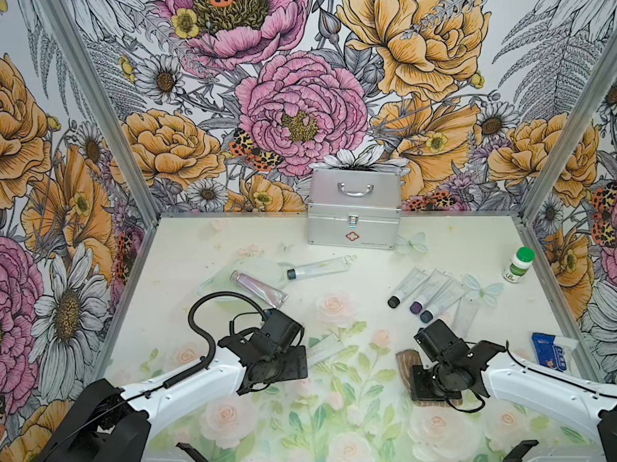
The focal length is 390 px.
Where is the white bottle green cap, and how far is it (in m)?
(521, 263), 1.017 m
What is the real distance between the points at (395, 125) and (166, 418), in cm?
85.9
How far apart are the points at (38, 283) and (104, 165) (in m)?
0.373
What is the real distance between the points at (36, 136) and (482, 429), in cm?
108.6
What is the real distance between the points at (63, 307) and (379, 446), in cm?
73.7
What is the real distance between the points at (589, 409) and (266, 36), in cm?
89.3
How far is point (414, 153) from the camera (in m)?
1.105
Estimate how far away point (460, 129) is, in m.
1.049
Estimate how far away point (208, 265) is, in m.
1.115
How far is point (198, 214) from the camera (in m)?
1.270
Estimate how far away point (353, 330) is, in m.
0.983
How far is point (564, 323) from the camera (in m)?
1.016
